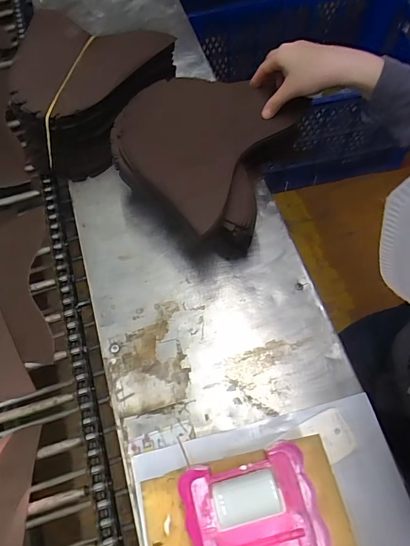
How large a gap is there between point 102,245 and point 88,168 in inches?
5.41

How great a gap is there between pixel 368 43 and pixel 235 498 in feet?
5.152

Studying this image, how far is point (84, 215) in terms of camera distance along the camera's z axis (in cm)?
60.1

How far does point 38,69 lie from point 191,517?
71.2 centimetres

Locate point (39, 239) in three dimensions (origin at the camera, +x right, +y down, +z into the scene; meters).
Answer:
(-0.258, -0.052, 0.611)

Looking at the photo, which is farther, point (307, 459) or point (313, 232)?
point (313, 232)

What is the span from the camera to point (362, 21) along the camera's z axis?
1.373 m

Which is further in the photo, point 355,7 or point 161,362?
point 355,7

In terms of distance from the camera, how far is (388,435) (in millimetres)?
497

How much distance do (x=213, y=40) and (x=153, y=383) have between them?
134.4 centimetres

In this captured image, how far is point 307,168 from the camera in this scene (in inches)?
54.34

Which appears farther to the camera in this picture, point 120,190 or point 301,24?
point 301,24

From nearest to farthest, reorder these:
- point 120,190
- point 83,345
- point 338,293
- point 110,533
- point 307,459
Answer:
point 307,459 < point 110,533 < point 83,345 < point 120,190 < point 338,293

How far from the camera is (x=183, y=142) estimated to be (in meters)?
0.523

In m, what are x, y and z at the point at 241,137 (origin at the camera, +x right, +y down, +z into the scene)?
(0.049, -0.181, 0.524)

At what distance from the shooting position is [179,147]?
52.1 centimetres

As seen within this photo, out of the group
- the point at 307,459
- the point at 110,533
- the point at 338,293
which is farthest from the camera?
the point at 338,293

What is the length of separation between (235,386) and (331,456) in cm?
13.1

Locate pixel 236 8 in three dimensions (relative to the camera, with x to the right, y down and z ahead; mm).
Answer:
(107, -892, 1322)

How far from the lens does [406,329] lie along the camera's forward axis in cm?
54.2

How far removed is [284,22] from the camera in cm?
138.4

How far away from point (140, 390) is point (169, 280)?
154 millimetres

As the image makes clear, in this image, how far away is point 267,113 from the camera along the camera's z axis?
1.710 ft
